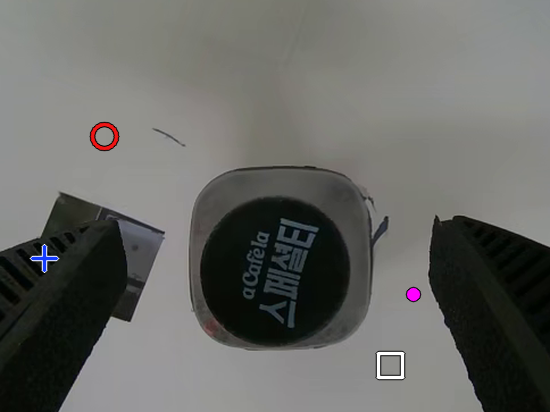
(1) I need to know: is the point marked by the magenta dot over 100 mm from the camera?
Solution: yes
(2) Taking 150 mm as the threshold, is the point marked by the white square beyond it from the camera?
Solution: yes
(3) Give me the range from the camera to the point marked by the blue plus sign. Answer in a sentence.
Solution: Looking through the camera, the point marked by the blue plus sign is about 97 mm away.
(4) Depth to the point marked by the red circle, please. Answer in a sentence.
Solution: The range from the camera to the point marked by the red circle is 286 mm.
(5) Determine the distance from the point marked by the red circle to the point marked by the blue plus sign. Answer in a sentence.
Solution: The point marked by the red circle and the point marked by the blue plus sign are 204 mm apart.
